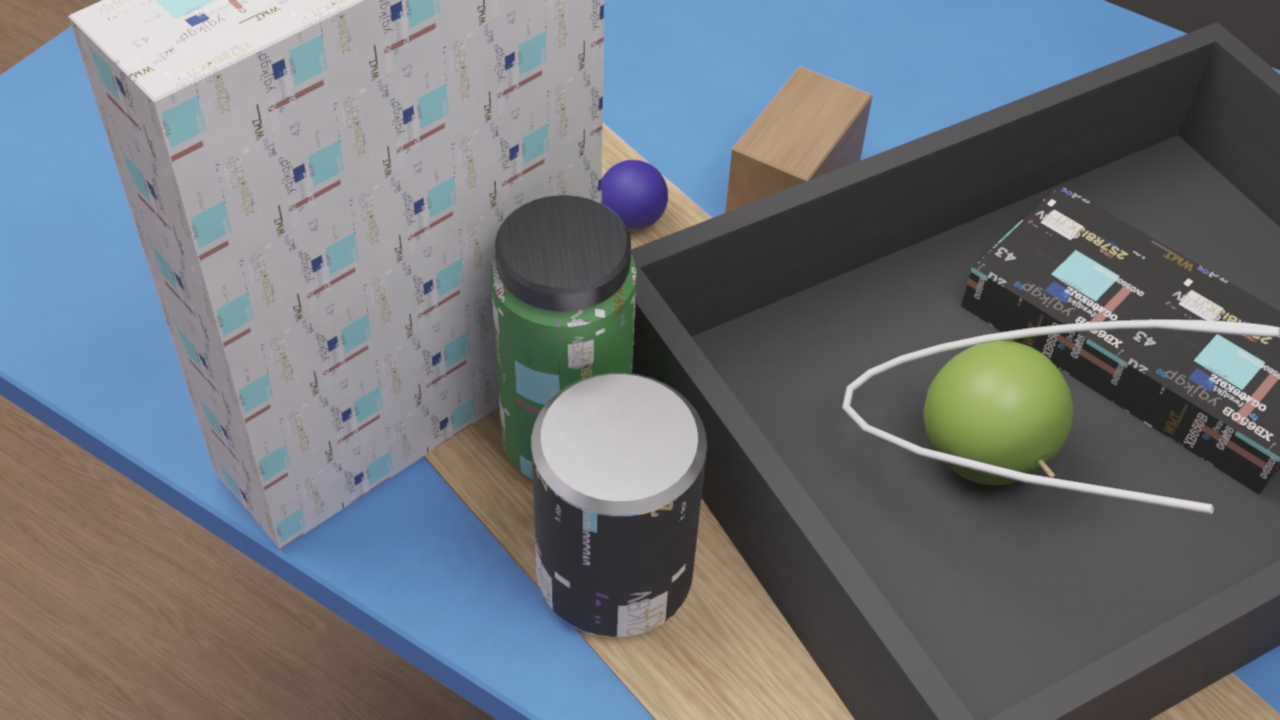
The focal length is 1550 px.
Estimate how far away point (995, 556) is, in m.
0.746
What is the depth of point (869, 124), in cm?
94.5
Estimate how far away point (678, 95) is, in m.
0.956
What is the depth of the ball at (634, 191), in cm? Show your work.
True size: about 3.9 cm
Endpoints: (610, 167), (660, 217)
Size in pixels = sqrt((660 - 610)^2 + (217 - 167)^2) = 71 px
Depth = focal length * true size / size in pixels = 1550 * 3.9 / 71 = 85.1 cm
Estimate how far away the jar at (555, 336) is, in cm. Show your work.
True size: about 6.2 cm
Endpoints: (495, 340), (633, 331)
Size in pixels = sqrt((633 - 495)^2 + (340 - 331)^2) = 138 px
Depth = focal length * true size / size in pixels = 1550 * 6.2 / 138 = 69.6 cm
